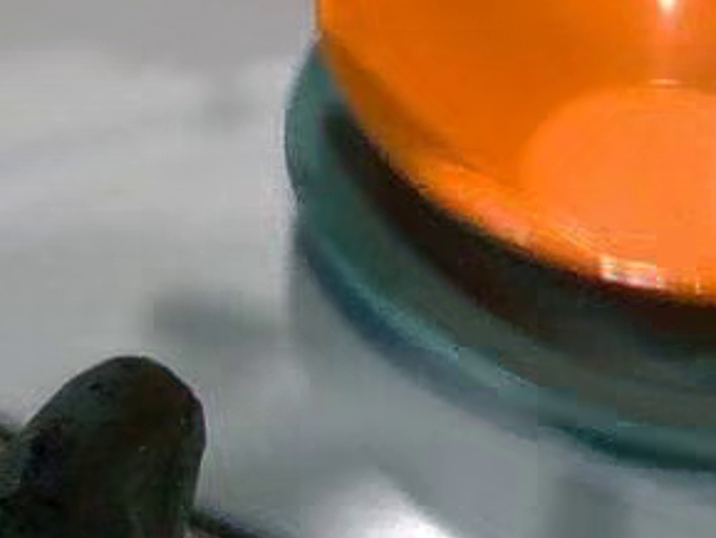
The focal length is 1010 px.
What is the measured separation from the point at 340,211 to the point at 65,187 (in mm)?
98

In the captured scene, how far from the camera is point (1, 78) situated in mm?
332

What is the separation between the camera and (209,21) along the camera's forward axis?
1.136ft

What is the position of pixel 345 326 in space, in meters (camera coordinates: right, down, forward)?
(-0.002, 0.014, 0.243)

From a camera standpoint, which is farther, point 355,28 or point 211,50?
point 211,50

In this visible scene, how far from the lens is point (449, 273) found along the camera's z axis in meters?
0.23

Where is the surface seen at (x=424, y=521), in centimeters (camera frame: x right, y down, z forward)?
(1.4, 5.2, 20.4)

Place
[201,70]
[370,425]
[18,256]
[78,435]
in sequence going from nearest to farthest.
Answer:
[78,435]
[370,425]
[18,256]
[201,70]

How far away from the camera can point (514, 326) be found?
0.716 feet

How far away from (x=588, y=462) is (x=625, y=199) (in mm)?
77

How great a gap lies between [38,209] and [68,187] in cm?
1.1

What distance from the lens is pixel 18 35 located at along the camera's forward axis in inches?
13.73

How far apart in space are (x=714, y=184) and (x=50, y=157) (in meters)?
0.19

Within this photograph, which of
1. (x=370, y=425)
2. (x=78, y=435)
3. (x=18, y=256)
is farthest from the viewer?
(x=18, y=256)

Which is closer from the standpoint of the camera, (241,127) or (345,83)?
(345,83)

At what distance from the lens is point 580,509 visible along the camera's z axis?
20.3cm

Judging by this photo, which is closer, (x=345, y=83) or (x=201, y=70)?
(x=345, y=83)

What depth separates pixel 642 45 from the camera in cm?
28.5

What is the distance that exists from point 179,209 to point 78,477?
0.676 feet

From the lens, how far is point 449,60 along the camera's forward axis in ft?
0.87

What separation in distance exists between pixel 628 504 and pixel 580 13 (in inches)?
5.80

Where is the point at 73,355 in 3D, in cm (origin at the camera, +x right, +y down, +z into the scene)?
(-6.7, 2.1, 24.5)

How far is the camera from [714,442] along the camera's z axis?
187 millimetres
